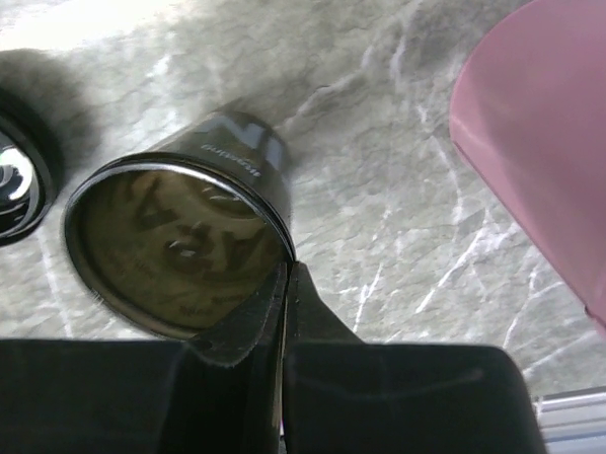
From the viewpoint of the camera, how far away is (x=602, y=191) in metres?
0.108

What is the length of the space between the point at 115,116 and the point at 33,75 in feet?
0.146

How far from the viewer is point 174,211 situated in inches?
7.54

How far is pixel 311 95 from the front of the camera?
8.52 inches

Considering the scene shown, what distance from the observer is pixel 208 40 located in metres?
0.201

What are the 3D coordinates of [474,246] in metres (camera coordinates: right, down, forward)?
(0.117, 0.013, 0.272)

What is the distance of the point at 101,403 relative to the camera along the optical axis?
31 millimetres

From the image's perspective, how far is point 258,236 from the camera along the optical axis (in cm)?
19.3

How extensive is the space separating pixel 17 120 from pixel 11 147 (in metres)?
0.014

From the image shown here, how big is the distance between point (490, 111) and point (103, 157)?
0.212 metres

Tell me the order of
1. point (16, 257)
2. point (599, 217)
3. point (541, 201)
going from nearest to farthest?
1. point (599, 217)
2. point (541, 201)
3. point (16, 257)

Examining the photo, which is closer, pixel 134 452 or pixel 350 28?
pixel 134 452

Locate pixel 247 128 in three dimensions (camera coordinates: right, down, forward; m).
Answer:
(-0.027, -0.049, 0.197)

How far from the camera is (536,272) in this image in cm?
28.4

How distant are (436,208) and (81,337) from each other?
0.295 m

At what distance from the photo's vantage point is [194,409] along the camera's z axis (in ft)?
0.127

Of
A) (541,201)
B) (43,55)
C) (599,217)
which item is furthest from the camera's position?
(43,55)

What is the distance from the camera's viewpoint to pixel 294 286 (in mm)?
118

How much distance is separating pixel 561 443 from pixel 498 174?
38.2 cm

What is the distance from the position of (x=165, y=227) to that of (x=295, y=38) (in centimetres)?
11.5

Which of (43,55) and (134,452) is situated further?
(43,55)

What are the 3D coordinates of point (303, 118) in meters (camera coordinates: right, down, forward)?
(0.000, -0.061, 0.223)

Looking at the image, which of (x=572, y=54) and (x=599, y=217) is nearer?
(x=599, y=217)
